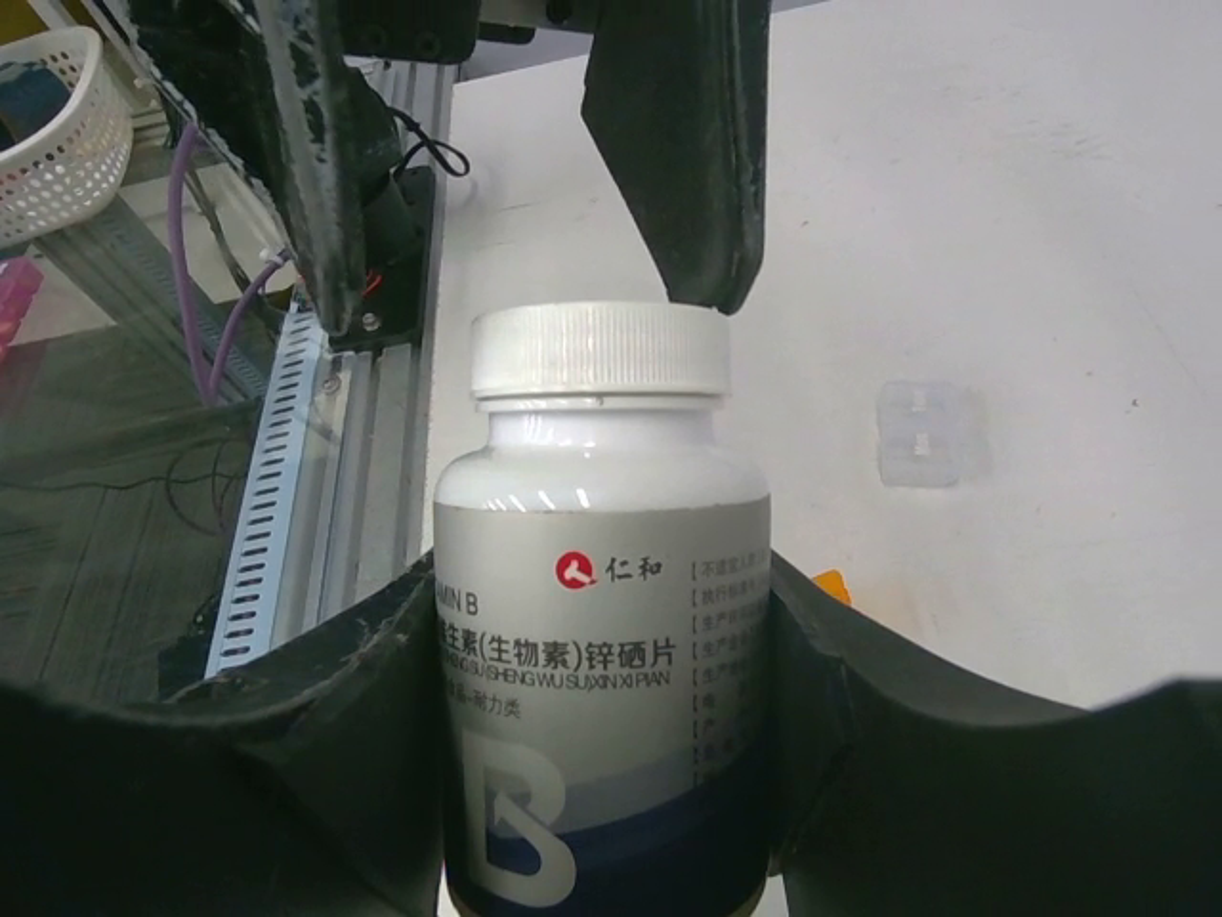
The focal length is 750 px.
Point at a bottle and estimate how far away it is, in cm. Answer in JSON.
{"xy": [600, 535], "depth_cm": 8.9}
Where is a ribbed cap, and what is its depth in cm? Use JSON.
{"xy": [558, 348], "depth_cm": 9.4}
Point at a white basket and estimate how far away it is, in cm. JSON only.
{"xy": [65, 170], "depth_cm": 66.3}
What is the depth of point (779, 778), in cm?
10.7
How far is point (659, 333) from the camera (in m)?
0.096
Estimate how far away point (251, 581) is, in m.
0.449
